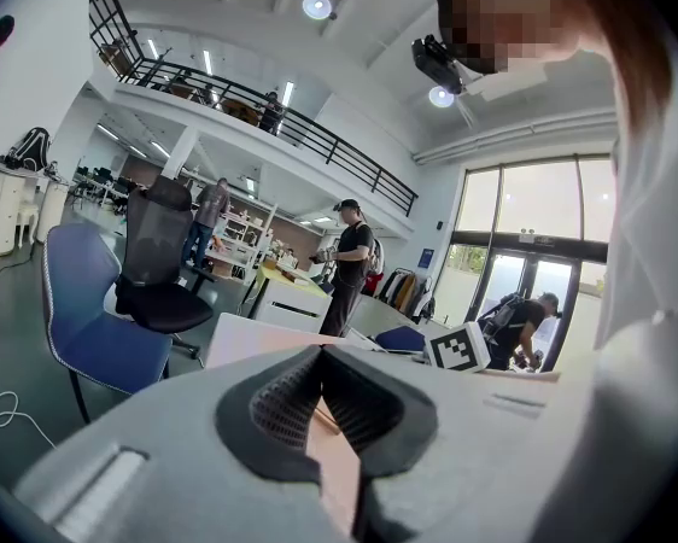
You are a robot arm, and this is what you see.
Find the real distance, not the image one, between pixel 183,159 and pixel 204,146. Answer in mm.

1464 mm

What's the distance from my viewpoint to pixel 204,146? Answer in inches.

121.0 in

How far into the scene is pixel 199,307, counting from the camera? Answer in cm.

99.8 cm

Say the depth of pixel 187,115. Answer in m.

1.900 m

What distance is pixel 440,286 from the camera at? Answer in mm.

3737 mm

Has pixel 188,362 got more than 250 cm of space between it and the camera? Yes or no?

no

